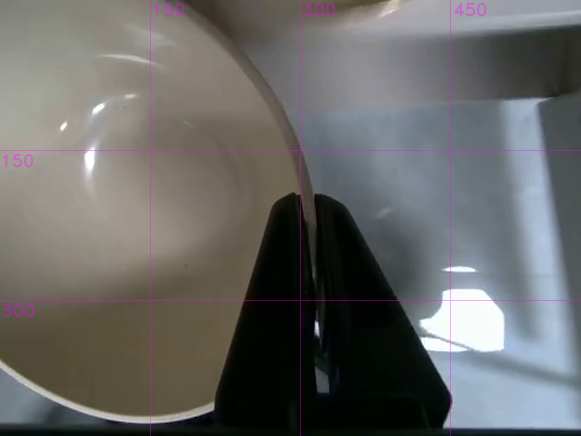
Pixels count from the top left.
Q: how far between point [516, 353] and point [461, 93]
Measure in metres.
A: 0.413
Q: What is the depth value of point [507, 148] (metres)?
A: 0.567
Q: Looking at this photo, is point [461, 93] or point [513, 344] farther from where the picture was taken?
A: point [513, 344]
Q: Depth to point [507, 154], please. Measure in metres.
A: 0.568
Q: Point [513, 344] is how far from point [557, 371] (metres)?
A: 0.076
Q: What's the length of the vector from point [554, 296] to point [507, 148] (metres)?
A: 0.234
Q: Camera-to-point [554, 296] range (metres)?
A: 0.598
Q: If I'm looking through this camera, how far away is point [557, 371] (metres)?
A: 0.612
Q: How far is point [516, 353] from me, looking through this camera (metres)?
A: 0.616
